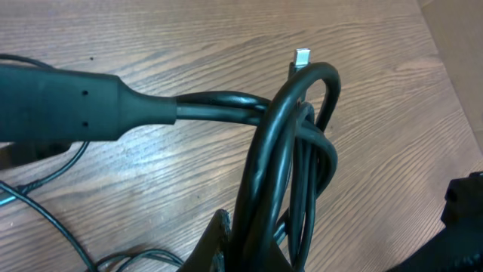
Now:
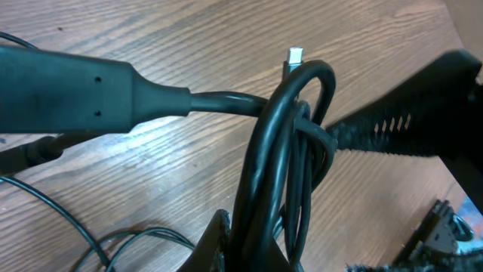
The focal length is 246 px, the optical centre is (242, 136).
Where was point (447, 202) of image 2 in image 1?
hidden
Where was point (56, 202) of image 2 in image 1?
[60, 223]
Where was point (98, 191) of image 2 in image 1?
[103, 214]
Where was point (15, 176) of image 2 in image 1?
[27, 193]
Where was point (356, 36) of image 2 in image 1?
[360, 85]
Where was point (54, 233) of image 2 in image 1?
[55, 253]
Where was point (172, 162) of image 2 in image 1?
[177, 191]
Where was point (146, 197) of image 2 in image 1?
[147, 224]
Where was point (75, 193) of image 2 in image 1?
[80, 214]
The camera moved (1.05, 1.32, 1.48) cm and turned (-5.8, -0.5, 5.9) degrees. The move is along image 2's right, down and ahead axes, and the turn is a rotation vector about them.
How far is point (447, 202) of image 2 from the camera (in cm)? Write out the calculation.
Match in image 1: hidden, so can't triangulate
Depth by eye: about 46.9 cm
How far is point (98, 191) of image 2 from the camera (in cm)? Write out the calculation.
Match in image 1: (103, 214)
Lens distortion: small
With the camera's turn undone = (103, 214) rotated by (5.8, 0.5, -5.9) degrees = (117, 200)
Shift in x = 117 - 98 = 19 px
Pixels from centre = 117 - 242 = -125 px
Depth = (focal length * move right - pixels from centre * move ahead) / shift = (246 * 1.05 - (-125) * 1.48) / 19 = (258.3 - (-185)) / 19 = 443.3 / 19 = 23.3 cm
